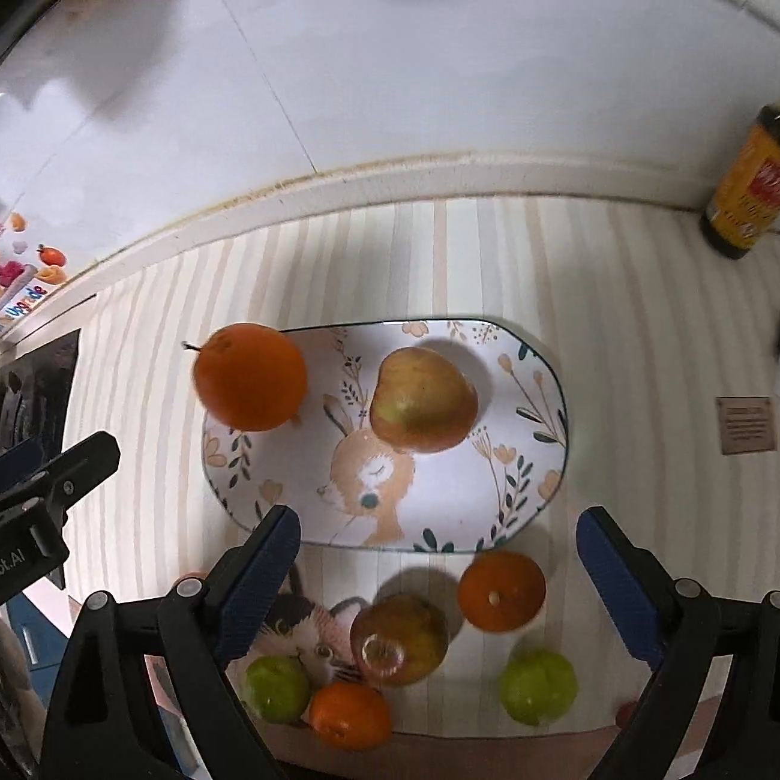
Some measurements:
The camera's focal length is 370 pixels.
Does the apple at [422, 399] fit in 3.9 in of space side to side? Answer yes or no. yes
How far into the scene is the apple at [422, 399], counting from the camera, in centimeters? 21.4 cm
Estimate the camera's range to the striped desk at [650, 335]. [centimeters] 26.6 cm
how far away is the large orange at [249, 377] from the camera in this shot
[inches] 8.6 in
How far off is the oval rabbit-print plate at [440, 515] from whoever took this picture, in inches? 9.7 in
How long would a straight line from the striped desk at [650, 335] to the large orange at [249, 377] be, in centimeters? 30.3 cm
